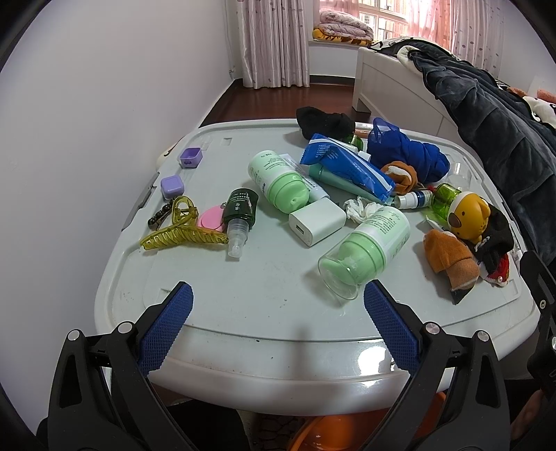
[request] what is distance of point x=199, y=335 to the camera
[reply] ~16.7 centimeters.
[request] Range to point x=158, y=321?
[reply] ~7.0 centimeters.
[request] depth check: point x=456, y=156 beyond point x=345, y=208? Answer yes or no.
[reply] Yes.
[request] Estimate depth: point x=169, y=141.
[reply] ~74.1 centimeters.
[request] Depth of point x=221, y=164 from the viewer?
[reply] ~32.2 centimeters.
[request] camera to point x=270, y=222 distance pls
[reply] ~24.7 centimeters.
